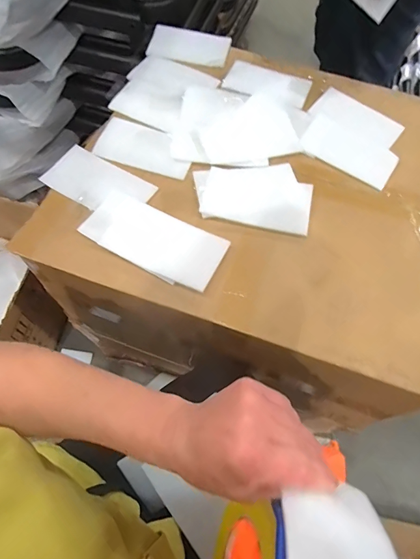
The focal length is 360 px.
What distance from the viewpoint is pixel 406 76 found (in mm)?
1187

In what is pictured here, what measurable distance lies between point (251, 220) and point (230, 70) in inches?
13.41

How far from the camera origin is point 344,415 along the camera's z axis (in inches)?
23.09

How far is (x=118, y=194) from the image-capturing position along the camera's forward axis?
0.48m

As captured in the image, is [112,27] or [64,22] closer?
[64,22]

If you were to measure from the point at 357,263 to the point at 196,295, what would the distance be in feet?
0.68

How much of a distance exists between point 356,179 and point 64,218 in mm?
421

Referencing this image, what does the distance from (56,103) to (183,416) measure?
2.615 ft

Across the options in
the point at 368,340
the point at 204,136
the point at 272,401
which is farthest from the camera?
the point at 204,136

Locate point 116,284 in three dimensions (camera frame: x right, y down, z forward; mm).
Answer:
(-112, 5, 441)

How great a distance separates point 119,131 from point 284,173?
0.26 metres

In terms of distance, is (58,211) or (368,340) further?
(58,211)

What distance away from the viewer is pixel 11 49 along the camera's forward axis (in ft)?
2.15

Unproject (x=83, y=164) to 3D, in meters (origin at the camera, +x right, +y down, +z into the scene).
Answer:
(-0.177, -0.161, 0.509)

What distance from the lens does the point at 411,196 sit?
20.40 inches

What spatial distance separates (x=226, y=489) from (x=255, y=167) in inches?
16.43

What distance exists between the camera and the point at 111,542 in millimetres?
277

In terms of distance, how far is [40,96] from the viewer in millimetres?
749

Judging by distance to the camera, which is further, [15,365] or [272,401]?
[15,365]

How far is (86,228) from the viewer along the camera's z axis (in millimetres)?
463

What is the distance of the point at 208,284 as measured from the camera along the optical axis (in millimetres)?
434

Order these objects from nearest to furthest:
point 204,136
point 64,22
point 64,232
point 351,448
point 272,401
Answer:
point 272,401 < point 64,232 < point 204,136 < point 64,22 < point 351,448

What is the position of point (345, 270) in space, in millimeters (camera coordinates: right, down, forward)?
(169, -12, 449)
